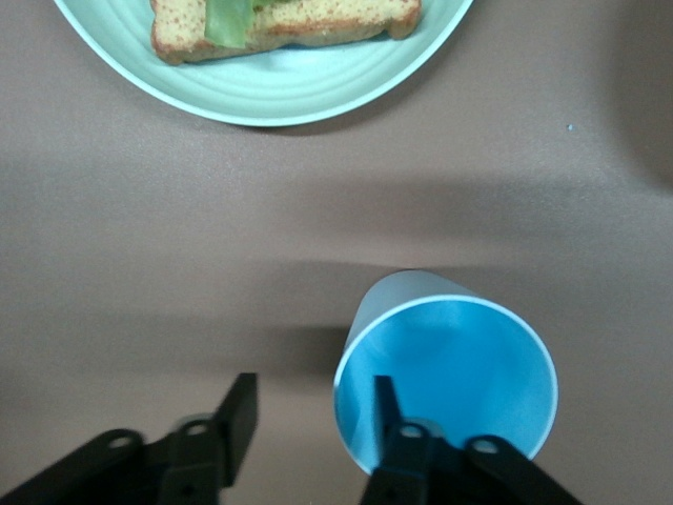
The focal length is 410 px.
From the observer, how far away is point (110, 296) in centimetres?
21.8

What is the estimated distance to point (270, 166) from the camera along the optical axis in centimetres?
20.5

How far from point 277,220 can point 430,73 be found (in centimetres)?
10.5

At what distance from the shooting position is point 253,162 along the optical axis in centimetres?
20.5

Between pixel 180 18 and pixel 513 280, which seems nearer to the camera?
pixel 180 18

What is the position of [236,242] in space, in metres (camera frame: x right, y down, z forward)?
(-0.054, -0.008, 0.212)

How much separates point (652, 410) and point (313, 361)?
0.195 metres

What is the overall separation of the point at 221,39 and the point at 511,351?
0.560 ft

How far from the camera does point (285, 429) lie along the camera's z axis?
0.233 metres

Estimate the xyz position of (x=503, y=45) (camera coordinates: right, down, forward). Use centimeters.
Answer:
(7.8, -10.1, 19.4)

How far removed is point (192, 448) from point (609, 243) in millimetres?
217

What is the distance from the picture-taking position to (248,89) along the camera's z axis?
0.188m

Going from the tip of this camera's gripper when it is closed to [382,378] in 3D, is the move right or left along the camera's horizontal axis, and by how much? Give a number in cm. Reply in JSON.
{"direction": "right", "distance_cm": 2.7}

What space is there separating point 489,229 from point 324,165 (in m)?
0.091

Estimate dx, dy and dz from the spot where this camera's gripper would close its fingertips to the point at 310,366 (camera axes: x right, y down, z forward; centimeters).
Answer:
(-0.6, -0.2, 6.2)

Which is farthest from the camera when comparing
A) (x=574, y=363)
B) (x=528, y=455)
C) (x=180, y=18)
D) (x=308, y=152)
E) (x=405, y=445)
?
(x=574, y=363)

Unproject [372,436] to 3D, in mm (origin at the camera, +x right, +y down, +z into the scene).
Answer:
(13, 70, 158)

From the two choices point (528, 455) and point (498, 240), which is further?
point (498, 240)

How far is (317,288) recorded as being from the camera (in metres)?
0.217

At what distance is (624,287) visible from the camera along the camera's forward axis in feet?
0.711

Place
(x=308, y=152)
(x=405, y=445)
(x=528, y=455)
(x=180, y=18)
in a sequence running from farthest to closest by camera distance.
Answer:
(x=308, y=152), (x=180, y=18), (x=528, y=455), (x=405, y=445)

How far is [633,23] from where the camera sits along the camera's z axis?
0.630 ft

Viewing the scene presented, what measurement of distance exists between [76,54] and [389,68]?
0.151 meters

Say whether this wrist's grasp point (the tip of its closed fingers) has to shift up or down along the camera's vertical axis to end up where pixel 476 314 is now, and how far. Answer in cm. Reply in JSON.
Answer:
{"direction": "up", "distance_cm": 3.5}

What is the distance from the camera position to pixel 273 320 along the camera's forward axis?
0.221m

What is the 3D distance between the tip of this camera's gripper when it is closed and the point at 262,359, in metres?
0.069

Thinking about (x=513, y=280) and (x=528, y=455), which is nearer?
(x=528, y=455)
